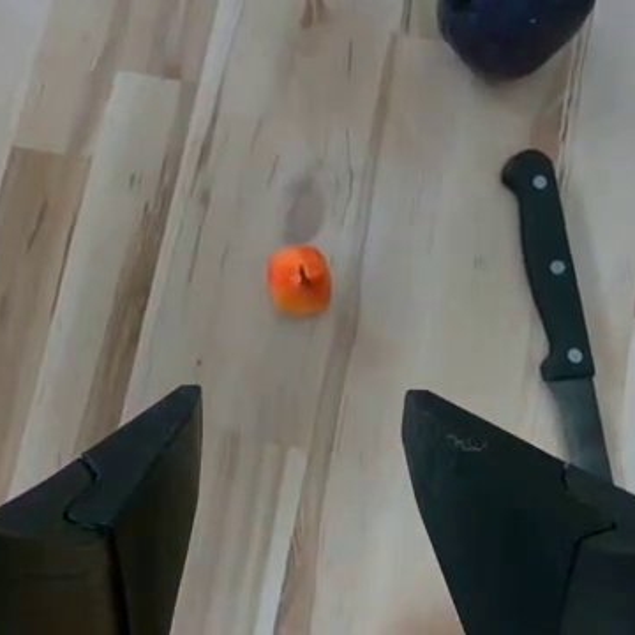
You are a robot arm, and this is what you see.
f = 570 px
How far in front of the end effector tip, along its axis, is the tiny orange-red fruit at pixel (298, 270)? ~14 cm
